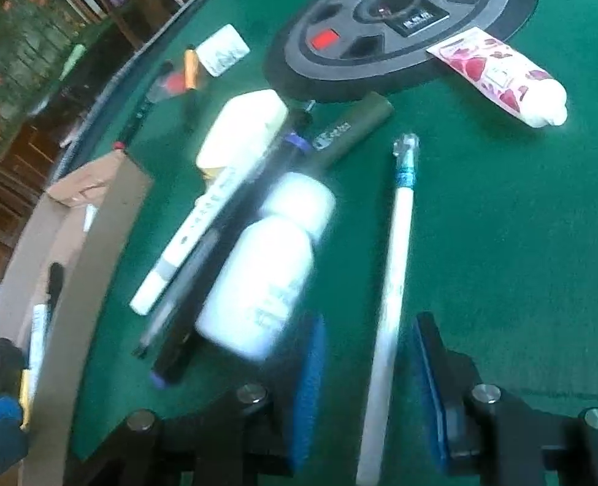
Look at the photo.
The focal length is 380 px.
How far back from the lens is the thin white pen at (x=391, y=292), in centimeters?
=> 14.3 cm, roughly.
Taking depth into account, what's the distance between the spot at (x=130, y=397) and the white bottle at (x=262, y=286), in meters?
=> Estimated: 0.133 m.
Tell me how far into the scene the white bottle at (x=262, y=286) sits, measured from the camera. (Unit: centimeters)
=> 14.8 cm, roughly.
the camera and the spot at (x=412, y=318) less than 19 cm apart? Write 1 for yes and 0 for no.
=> 1
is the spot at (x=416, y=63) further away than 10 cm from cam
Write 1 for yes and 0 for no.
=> 1
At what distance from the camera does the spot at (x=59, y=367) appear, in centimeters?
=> The depth is 21.3 cm.
